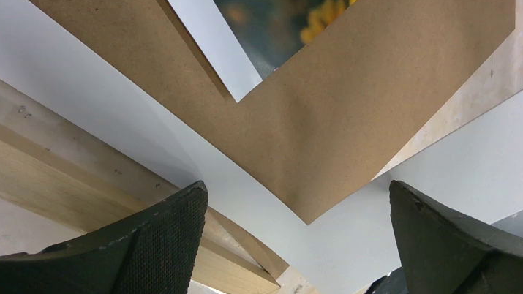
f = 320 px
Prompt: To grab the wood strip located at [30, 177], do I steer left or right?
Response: left

